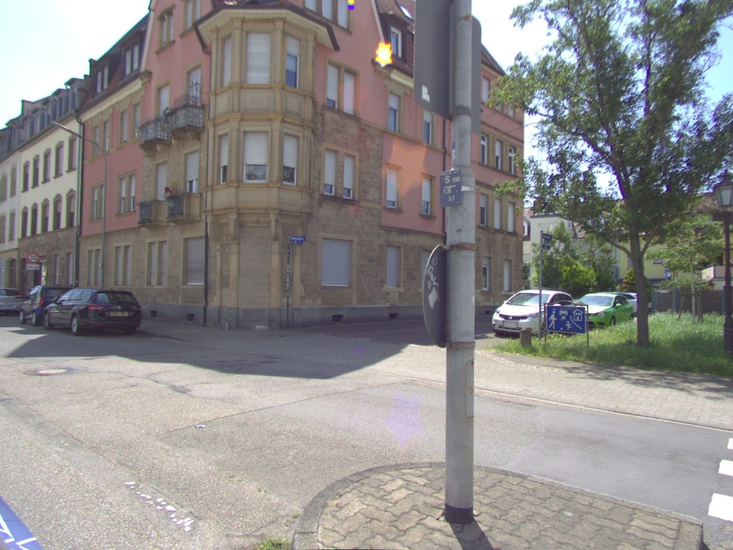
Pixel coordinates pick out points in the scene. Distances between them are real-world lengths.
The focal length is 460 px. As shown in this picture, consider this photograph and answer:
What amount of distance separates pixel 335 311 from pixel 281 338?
413 centimetres

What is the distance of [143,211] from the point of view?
19.1 m

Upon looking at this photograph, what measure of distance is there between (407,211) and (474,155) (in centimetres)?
1848

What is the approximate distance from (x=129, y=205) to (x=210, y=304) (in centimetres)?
879

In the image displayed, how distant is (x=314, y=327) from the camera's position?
16.4 m

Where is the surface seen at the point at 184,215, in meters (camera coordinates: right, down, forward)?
(-6.87, -2.18, 17.03)

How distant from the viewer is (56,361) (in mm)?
8399

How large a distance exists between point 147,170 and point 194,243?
16.9 feet

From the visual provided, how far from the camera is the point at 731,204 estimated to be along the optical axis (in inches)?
398

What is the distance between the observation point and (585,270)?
103ft

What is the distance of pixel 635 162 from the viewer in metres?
12.9

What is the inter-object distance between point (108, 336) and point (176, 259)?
5165 millimetres

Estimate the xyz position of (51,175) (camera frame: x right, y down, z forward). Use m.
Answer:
(-20.25, -6.19, 28.76)

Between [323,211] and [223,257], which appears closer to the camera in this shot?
[223,257]

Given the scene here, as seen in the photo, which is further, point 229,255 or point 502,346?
point 229,255

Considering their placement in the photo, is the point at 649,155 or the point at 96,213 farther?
the point at 96,213

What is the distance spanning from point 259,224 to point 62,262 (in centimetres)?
1827

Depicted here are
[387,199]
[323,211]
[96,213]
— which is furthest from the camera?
[96,213]

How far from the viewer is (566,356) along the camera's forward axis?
34.5 ft

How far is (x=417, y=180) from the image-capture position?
21.4 metres

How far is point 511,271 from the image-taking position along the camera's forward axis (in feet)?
89.4

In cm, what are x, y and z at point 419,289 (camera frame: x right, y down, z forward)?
(244, 64, 2122)

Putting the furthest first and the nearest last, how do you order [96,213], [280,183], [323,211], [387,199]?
[96,213], [387,199], [323,211], [280,183]
